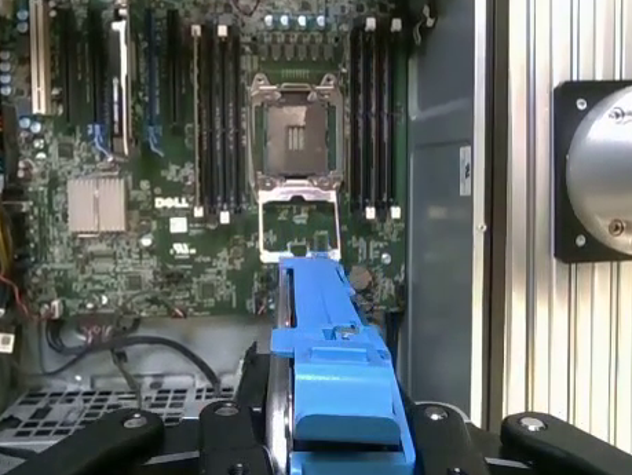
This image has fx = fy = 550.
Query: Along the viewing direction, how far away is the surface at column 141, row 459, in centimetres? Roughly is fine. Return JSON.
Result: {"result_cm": 10}
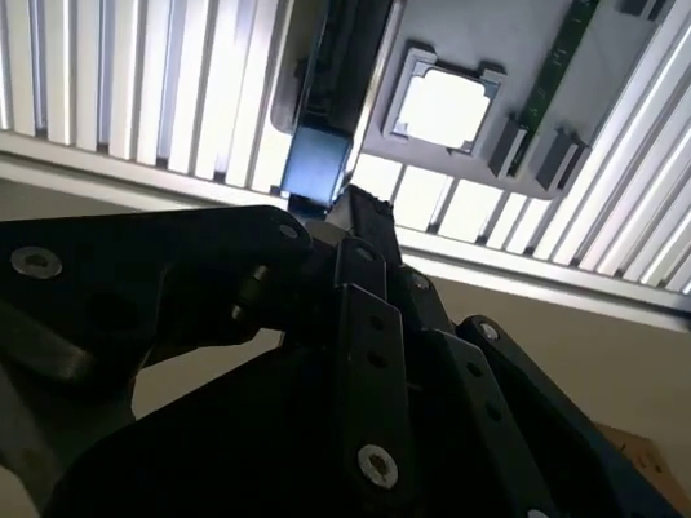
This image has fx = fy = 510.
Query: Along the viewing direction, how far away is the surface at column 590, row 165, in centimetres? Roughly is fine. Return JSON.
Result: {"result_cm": 35}
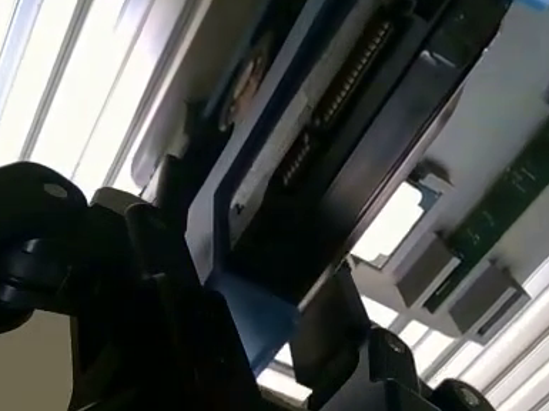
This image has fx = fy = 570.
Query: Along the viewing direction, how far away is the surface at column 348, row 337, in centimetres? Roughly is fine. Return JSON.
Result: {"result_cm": 13}
